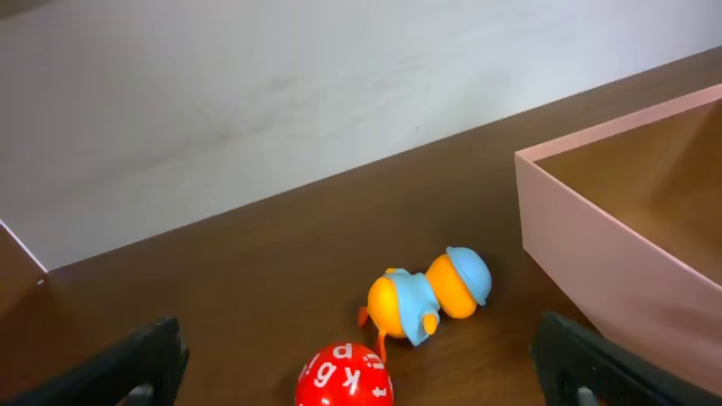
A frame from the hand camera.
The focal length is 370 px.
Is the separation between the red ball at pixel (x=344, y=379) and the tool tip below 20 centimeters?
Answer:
yep
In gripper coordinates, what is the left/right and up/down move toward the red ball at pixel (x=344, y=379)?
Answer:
left by 1.0 centimeters, down by 11.3 centimeters
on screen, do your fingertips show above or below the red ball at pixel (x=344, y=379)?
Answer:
above
